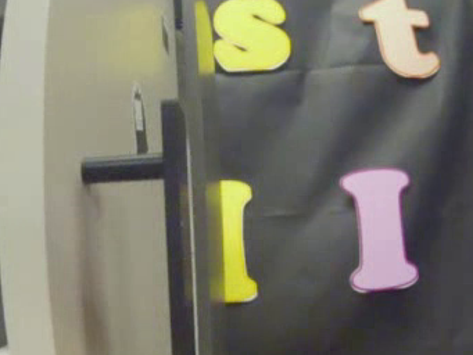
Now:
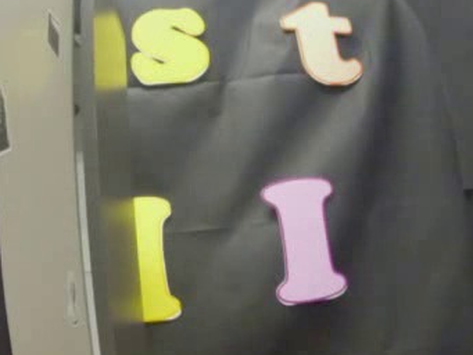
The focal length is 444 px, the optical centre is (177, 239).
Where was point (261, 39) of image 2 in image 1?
[340, 29]
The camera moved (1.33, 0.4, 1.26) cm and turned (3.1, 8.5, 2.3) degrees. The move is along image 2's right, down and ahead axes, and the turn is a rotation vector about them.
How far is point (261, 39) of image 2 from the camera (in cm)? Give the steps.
Match in image 1: (340, 29)
Lens distortion: too large to triangulate
Depth ~ 38.8 cm
